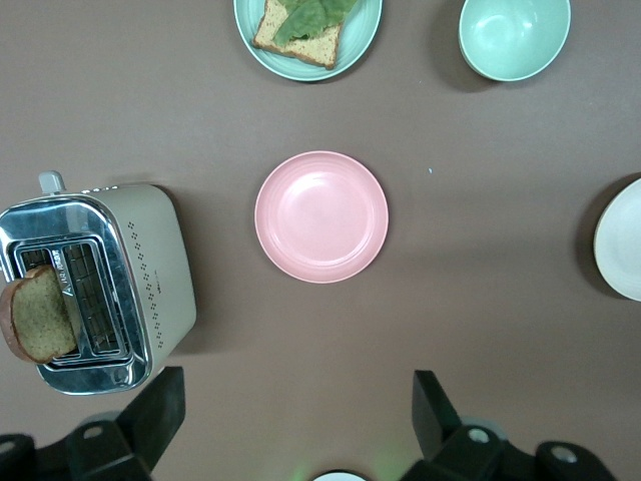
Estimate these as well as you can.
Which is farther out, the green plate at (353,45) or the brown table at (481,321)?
The brown table.
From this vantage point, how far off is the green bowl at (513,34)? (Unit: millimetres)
~516 millimetres.
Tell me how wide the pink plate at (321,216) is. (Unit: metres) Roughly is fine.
~0.20 metres.
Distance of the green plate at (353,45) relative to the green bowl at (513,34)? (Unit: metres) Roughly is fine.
~0.21 metres.
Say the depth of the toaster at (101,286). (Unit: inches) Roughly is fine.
~19 inches.
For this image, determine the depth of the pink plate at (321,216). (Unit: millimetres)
~597 millimetres.
